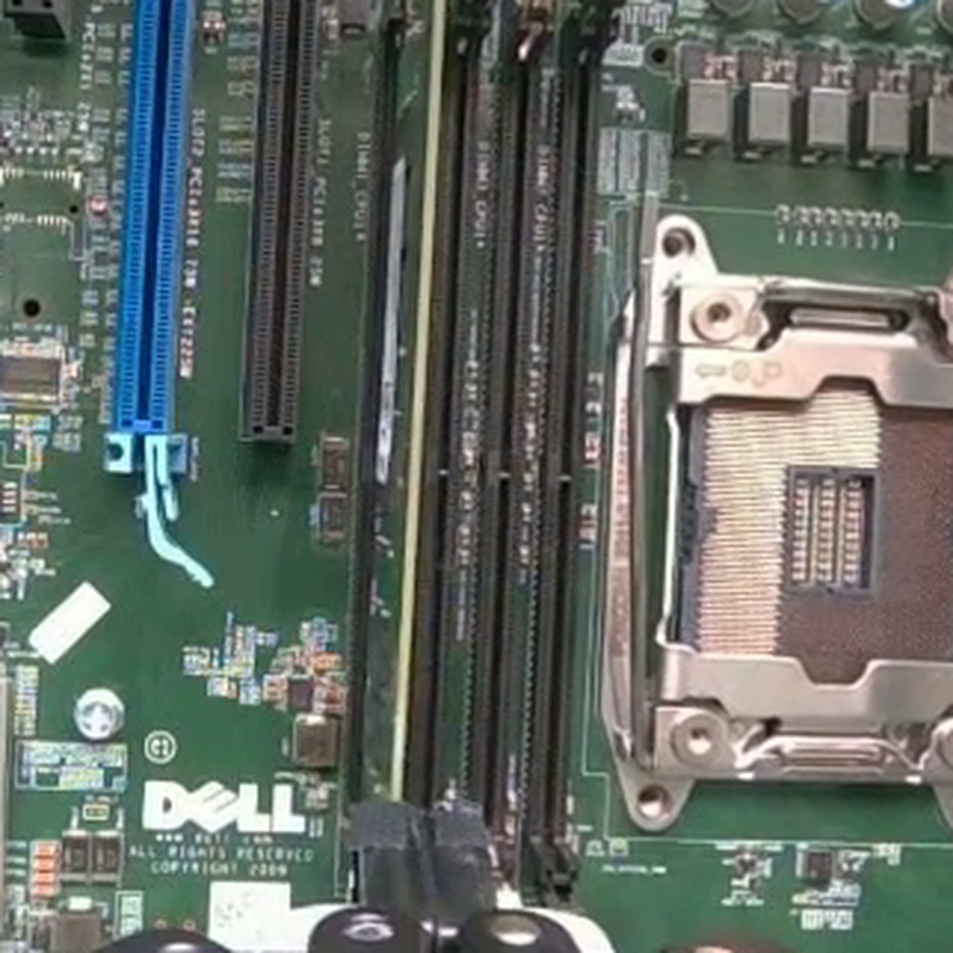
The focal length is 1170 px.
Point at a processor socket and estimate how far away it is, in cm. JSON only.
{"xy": [842, 498], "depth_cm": 19.7}
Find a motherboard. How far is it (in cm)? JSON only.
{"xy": [140, 685], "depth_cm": 19.1}
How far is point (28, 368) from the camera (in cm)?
19.0
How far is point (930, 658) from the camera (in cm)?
19.8
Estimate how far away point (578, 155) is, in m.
0.195
